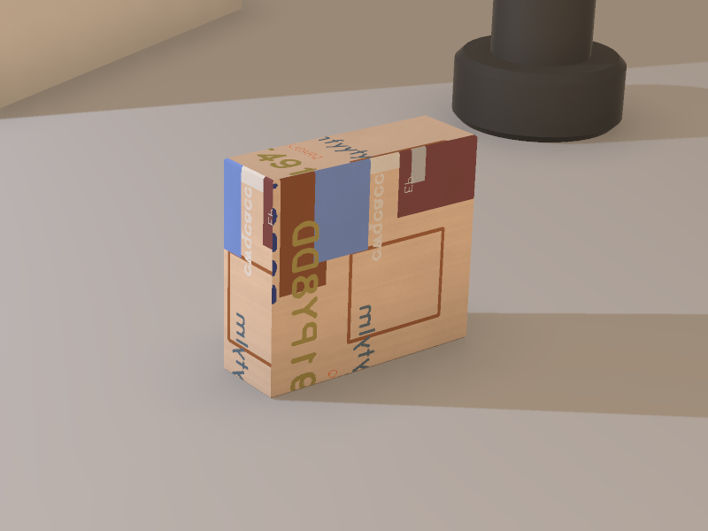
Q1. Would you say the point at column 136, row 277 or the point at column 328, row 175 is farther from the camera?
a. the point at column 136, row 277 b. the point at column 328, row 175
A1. a

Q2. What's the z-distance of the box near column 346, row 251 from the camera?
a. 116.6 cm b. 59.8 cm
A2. b

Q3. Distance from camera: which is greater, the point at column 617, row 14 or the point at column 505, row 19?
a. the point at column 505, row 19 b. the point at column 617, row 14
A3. b

